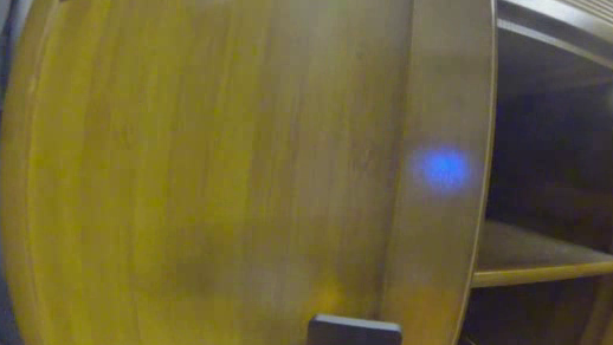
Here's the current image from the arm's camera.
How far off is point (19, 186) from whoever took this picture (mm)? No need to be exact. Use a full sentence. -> The camera depth at point (19, 186) is 141 millimeters.
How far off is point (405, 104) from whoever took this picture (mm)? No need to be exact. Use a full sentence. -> The camera depth at point (405, 104) is 122 millimeters.
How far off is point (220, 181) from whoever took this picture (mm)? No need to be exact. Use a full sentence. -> The camera depth at point (220, 181) is 133 millimeters.
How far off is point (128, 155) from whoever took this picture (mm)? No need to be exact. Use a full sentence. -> The camera depth at point (128, 155) is 136 millimeters.
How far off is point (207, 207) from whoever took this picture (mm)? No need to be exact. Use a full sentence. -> The camera depth at point (207, 207) is 134 millimeters.
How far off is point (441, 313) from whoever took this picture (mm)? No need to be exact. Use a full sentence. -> The camera depth at point (441, 313) is 126 millimeters.
